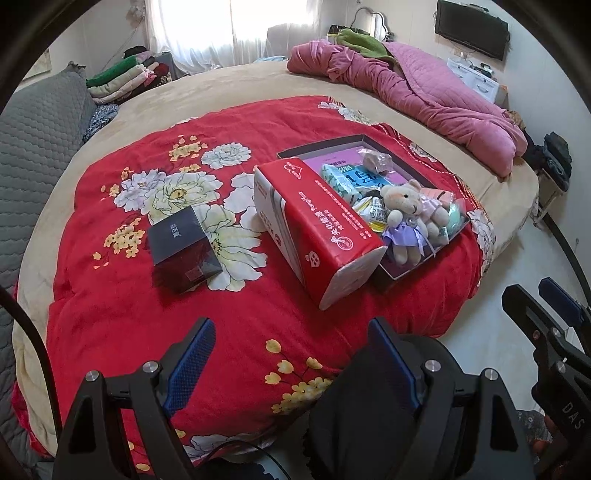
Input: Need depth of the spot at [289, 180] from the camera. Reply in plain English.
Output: Looks like 26.2 centimetres.
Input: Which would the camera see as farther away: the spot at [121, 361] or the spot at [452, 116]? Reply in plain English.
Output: My answer is the spot at [452, 116].
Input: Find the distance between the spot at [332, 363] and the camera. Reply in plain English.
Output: Somewhere near 25.1 centimetres.
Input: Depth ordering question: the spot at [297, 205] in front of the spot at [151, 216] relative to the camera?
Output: Yes.
